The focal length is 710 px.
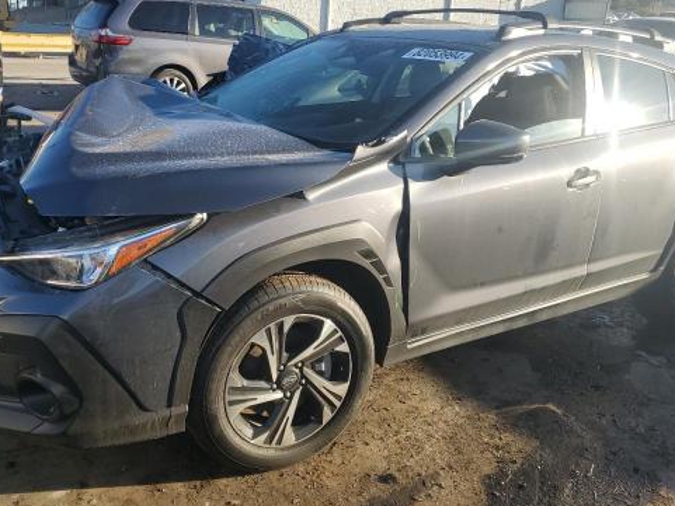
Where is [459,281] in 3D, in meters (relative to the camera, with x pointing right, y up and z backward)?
(0.52, -0.12, -3.07)

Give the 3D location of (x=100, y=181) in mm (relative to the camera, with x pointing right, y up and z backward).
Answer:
(-778, 235, -2320)

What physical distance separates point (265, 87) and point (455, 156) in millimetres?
1236

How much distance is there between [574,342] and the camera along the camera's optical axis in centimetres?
424

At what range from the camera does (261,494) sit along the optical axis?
2.69m

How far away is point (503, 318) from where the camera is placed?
3.36m

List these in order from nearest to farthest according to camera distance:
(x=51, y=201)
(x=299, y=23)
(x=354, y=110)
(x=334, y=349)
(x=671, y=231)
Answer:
(x=51, y=201)
(x=334, y=349)
(x=354, y=110)
(x=671, y=231)
(x=299, y=23)

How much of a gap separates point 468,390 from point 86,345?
6.66 ft

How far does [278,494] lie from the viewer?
2703mm

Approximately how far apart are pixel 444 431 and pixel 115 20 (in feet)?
27.5

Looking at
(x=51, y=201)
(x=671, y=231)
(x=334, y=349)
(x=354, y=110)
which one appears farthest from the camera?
(x=671, y=231)

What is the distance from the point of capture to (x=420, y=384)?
11.8ft

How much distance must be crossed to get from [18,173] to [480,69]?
2.01 m

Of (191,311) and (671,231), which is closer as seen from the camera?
(191,311)

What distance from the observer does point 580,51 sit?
356 centimetres

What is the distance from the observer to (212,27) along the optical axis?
10.4m

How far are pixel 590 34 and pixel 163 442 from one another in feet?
9.85

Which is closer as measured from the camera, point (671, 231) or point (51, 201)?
point (51, 201)

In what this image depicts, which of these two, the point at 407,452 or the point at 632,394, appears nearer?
the point at 407,452

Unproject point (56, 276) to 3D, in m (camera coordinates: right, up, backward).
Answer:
(-0.88, -0.07, -2.22)

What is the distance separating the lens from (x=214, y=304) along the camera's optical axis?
238 centimetres

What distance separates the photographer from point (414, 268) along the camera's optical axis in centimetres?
289

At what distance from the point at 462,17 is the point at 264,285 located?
2313cm
